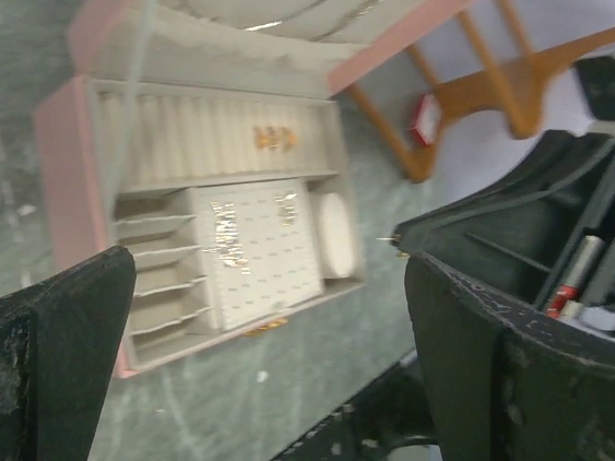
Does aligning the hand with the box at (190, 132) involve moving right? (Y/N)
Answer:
N
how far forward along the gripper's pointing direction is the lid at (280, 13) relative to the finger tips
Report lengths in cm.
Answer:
20.6
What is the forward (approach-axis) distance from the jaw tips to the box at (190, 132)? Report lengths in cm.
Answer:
16.0
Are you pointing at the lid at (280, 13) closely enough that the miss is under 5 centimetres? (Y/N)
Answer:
Y
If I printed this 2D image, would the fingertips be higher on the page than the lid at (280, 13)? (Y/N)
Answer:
N
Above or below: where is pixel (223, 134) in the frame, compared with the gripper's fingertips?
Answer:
above
